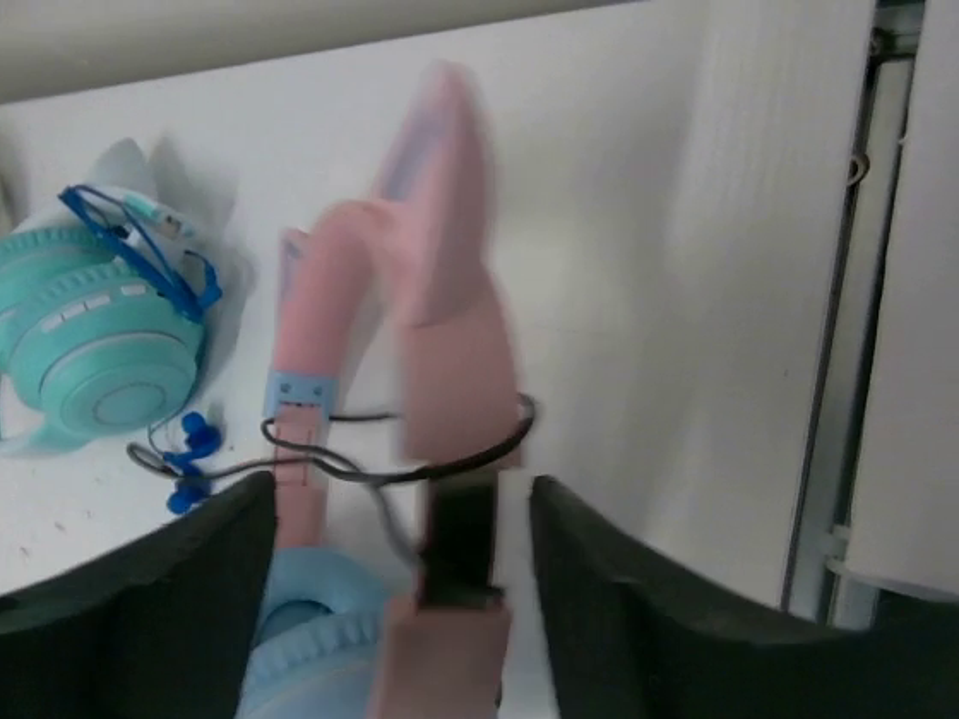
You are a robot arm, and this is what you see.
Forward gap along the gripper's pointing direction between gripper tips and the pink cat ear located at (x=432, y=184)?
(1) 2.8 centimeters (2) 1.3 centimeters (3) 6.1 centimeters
1
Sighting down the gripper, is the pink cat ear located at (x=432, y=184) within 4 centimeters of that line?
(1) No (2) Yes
1
